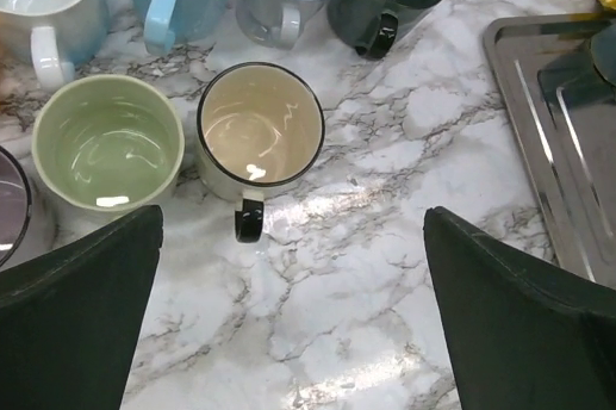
> Pushing the handle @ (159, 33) from its right side in the image, would it travel toward the edge or the middle of the photo?
The edge
> For a person standing where the camera is and facing the same way, which hand, left or right, is farther from the handle?
Right
> Pulling the green mug to centre it in the picture: is the trailing edge its left or right side?
Left
> If someone blew on the green mug from the side facing away from the middle of the photo, which way would it drift in the image, left or right?
Right
